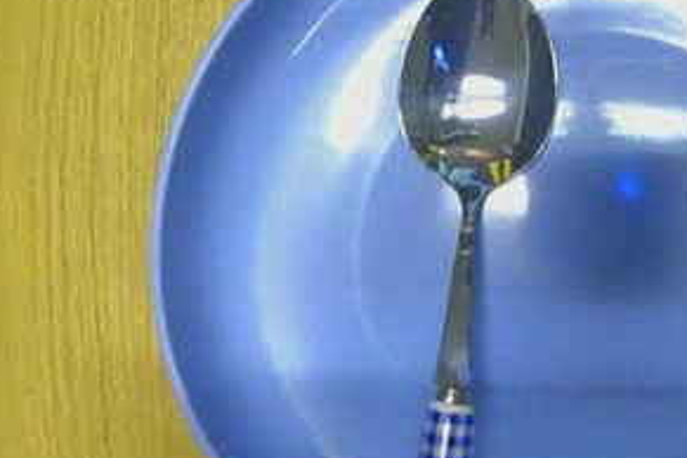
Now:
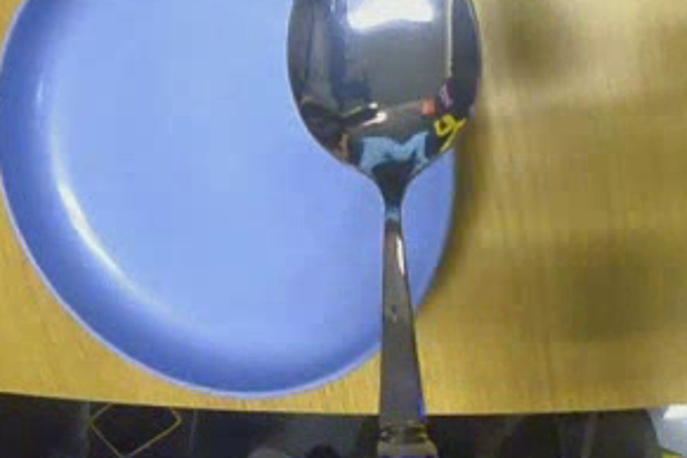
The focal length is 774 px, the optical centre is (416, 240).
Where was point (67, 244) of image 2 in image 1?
[226, 363]
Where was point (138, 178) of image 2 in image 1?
[391, 274]
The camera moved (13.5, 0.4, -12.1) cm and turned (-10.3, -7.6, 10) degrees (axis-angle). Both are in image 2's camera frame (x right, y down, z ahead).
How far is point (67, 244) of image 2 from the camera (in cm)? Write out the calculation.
Same point in image 1: (226, 363)
Lens distortion: too large to triangulate
Estimated depth ~ 31.6 cm
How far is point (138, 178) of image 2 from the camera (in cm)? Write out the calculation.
Same point in image 1: (391, 274)
Lens distortion: too large to triangulate
Estimated depth ~ 31.0 cm
